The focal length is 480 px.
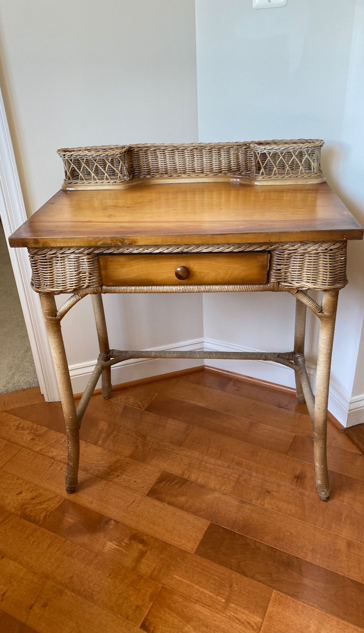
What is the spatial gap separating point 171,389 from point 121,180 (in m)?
0.89

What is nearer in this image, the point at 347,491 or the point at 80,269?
the point at 80,269

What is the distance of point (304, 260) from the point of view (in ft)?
3.64

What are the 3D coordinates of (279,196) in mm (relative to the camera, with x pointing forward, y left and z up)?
(1312, -268, 331)

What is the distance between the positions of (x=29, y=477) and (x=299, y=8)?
1.66 meters

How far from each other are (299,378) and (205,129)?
0.93m

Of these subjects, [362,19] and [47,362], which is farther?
[47,362]

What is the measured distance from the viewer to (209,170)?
150cm

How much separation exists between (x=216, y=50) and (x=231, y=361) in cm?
115

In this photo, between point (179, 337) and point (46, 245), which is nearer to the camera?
point (46, 245)

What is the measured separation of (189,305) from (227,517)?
85 cm

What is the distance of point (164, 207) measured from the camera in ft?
4.16

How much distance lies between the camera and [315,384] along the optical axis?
182 cm

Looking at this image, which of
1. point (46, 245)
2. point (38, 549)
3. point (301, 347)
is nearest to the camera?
point (46, 245)

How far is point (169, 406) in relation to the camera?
1.86m

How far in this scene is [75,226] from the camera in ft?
3.79

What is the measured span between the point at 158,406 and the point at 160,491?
16.9 inches

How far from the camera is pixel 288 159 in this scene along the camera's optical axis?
55.4 inches

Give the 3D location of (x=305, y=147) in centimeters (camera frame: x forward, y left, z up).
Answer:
(137, -36, 49)

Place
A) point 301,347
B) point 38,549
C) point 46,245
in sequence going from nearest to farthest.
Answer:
point 46,245 → point 38,549 → point 301,347

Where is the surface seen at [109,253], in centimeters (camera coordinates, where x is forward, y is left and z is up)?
(114, 17, 15)

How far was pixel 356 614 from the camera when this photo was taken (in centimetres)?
113

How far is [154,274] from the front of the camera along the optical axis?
3.84ft
